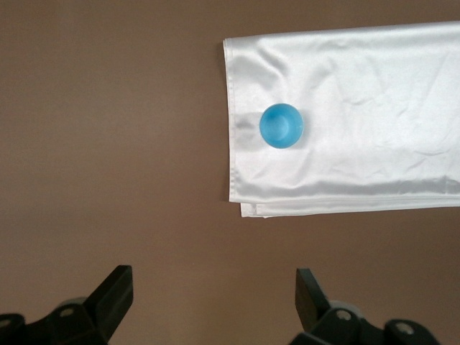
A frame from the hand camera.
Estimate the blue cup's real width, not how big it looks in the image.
roughly 73mm
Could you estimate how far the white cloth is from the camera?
The camera is 535mm from the white cloth.
